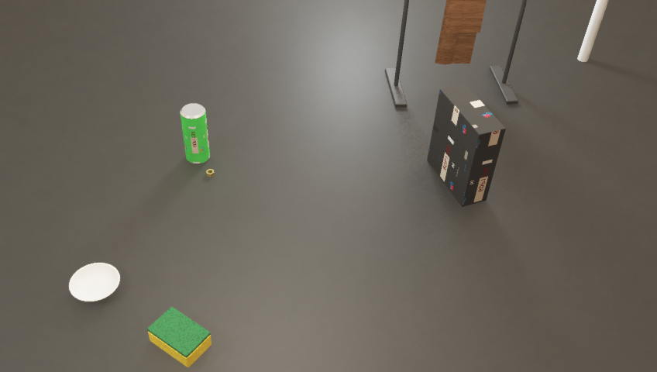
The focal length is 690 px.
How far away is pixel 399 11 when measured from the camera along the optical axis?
208.5cm

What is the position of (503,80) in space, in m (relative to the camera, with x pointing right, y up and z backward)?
(0.455, 0.274, -1.799)

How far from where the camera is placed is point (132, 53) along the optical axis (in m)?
1.862

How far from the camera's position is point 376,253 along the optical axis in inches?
54.17

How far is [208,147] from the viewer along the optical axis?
1541mm

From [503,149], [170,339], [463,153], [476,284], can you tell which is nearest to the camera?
[170,339]

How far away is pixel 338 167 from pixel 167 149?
39.2 cm

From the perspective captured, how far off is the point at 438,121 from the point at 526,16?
0.793 metres

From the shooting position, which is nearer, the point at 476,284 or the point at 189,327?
the point at 189,327

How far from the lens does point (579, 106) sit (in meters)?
1.765

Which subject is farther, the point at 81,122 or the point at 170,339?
the point at 81,122

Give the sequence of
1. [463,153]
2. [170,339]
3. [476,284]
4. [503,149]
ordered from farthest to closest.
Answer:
[503,149], [463,153], [476,284], [170,339]

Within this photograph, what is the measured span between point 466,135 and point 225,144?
0.553 meters

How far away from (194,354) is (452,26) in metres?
0.982

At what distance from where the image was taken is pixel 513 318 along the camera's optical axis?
4.173ft

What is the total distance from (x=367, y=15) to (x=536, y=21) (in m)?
0.506

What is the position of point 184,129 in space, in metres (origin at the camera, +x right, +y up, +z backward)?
(-0.310, 0.120, -1.486)

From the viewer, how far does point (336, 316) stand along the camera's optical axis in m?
1.260

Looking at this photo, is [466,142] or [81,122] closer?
[466,142]

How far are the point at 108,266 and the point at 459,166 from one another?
0.728m

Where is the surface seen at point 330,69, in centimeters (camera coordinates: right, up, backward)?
(0.5, 31.0, -184.3)

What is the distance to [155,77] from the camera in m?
1.785

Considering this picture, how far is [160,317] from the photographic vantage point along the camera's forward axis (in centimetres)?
120.0
